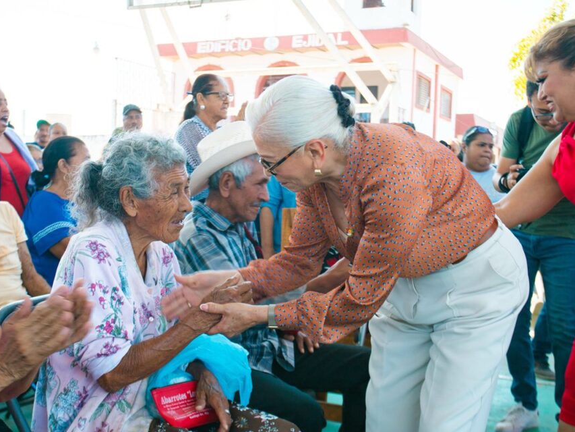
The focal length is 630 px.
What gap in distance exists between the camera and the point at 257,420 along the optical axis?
214 centimetres

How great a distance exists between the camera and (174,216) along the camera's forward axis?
7.83ft

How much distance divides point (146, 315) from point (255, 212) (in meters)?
0.96

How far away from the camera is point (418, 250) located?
2138 millimetres

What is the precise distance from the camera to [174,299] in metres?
2.30

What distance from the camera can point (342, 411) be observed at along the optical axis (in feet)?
11.2

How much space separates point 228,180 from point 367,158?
1068mm

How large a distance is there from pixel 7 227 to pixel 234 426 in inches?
85.4

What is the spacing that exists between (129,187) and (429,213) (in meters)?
1.08

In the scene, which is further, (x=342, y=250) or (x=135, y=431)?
(x=342, y=250)

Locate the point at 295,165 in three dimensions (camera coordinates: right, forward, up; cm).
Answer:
(3, 212, 17)

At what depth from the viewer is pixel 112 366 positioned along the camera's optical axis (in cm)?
196

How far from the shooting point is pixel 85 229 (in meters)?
2.34

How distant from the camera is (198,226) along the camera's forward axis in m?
2.92

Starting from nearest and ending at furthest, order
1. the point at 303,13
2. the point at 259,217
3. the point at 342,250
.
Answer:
the point at 342,250 < the point at 259,217 < the point at 303,13

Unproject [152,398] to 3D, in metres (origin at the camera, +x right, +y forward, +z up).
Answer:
(-0.45, 2.09, -0.61)

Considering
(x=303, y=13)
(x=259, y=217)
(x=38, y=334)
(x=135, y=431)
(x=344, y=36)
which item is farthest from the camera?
(x=344, y=36)

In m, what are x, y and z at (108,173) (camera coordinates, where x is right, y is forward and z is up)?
(-0.66, 2.30, 0.16)

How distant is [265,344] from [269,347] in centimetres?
3

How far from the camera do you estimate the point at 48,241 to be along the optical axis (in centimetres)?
384

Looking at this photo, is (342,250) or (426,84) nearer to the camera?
(342,250)

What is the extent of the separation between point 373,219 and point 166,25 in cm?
1344
